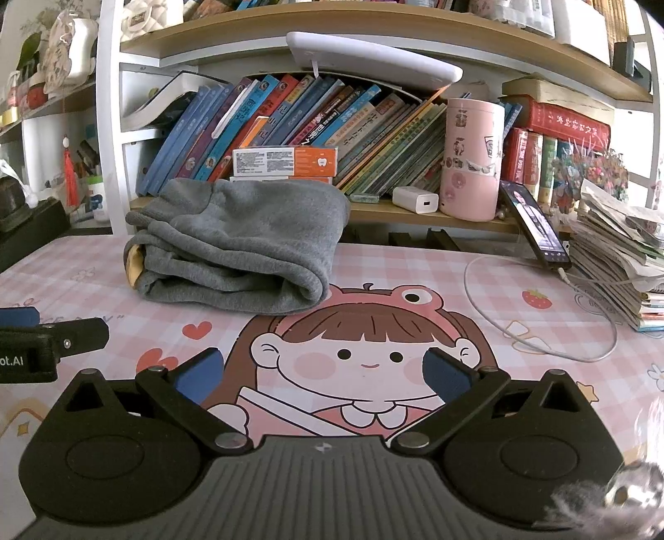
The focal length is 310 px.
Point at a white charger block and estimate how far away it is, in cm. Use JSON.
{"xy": [415, 200], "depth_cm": 38.5}
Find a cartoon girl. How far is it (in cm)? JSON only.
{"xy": [357, 353], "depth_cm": 21.3}
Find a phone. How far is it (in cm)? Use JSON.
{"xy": [533, 226], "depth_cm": 34.5}
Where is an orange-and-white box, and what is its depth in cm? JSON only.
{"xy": [284, 162], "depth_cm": 39.6}
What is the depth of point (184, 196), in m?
0.30
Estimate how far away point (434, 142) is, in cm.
40.6
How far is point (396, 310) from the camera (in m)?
0.26
